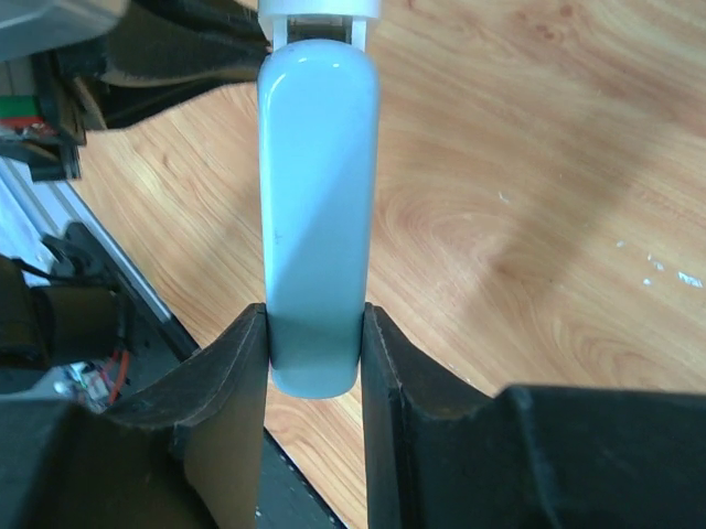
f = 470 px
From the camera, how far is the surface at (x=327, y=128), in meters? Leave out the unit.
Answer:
0.106
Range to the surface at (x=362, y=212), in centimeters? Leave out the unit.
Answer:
11.6
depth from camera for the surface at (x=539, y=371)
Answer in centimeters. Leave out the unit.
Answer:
22.3
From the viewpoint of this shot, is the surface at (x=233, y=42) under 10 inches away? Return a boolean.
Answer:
true
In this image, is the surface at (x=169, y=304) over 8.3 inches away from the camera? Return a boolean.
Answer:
true
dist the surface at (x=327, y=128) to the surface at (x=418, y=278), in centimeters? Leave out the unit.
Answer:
15.6
